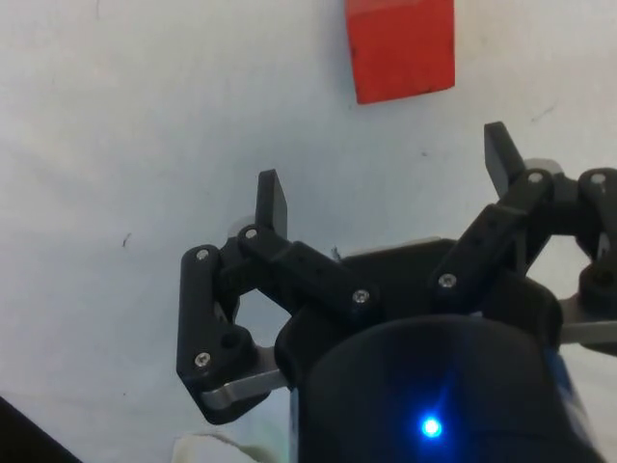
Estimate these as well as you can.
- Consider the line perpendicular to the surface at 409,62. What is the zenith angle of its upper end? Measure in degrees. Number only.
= 2
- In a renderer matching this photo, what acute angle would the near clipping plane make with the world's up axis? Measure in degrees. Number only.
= 48
